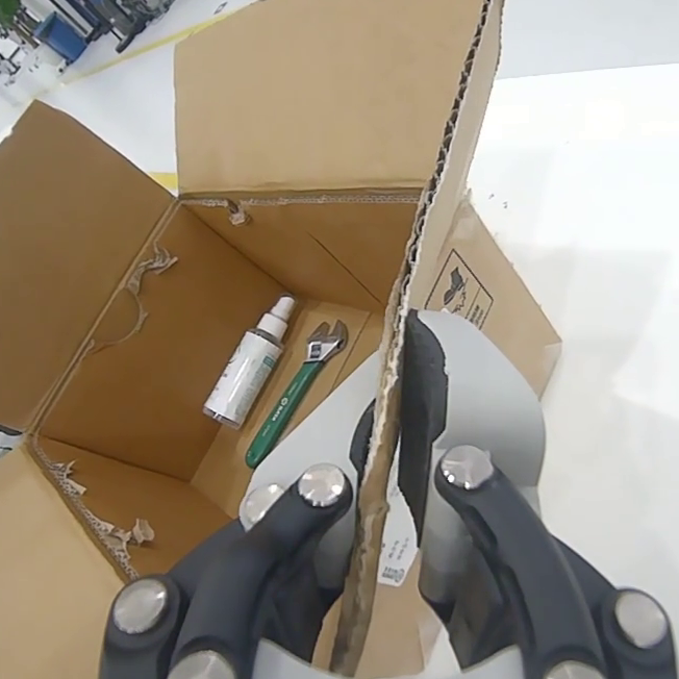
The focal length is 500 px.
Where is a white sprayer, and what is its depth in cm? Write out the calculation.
Pixel: (249, 366)
Edges: (219, 421), (290, 296)
Size in pixels = sqrt((290 - 219)^2 + (421 - 296)^2) = 144 px
True size: about 12.5 cm
Depth = focal length * true size / size in pixels = 500 * 12.5 / 144 = 43.4 cm
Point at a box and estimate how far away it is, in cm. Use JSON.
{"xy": [106, 384], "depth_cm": 37.6}
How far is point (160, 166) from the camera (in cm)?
264.8
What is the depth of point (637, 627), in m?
0.068
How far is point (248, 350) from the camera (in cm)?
43.0
